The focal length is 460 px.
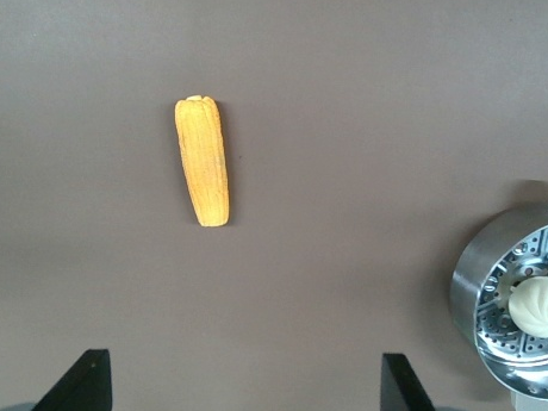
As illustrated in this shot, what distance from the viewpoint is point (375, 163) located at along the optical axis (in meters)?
0.579

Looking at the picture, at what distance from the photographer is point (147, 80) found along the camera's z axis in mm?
552

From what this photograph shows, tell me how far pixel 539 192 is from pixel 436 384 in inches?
11.88

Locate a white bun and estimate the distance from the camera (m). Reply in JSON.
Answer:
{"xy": [541, 306], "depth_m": 0.574}

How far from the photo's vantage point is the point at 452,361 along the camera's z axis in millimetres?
648

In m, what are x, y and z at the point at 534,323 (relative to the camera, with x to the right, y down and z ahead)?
(0.332, 0.150, 0.581)

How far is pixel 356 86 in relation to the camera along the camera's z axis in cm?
55.6

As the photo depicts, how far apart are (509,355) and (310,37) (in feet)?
1.670

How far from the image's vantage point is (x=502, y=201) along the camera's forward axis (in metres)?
0.593

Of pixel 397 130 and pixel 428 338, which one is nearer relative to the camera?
pixel 397 130

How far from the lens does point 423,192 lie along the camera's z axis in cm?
58.9

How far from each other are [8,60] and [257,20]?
299 mm

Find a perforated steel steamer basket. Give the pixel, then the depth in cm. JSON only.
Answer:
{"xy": [468, 301], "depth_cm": 56.0}

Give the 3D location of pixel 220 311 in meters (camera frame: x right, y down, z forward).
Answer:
(-0.071, 0.143, 0.626)

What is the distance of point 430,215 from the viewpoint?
596mm

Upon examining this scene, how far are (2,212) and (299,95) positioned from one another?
404mm

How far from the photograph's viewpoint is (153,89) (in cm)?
55.5

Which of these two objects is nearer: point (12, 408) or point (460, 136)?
point (460, 136)
